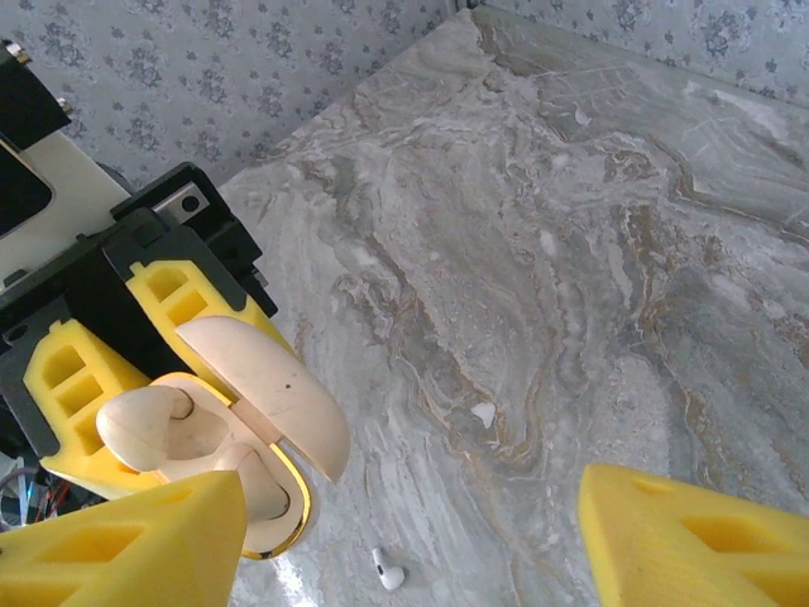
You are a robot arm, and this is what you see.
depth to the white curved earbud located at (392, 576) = 35.2 cm.
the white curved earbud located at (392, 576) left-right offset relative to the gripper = Left 1.2 cm.
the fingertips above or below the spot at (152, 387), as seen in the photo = Below.
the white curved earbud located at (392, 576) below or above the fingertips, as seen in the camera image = Below.
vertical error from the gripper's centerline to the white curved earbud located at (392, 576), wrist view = Down 25.8 cm.
